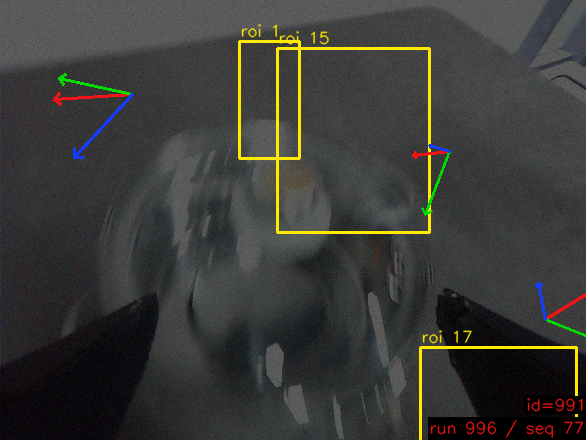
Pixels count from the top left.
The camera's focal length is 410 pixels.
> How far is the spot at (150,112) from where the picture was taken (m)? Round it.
0.59 metres.
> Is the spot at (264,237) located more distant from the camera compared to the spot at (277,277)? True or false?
False.
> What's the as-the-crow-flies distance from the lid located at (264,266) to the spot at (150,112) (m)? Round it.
0.31 metres.
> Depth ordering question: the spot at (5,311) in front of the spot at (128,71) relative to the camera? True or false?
True.
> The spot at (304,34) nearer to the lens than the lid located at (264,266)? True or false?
False.
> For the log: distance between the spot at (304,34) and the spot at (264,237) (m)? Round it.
0.68 metres.
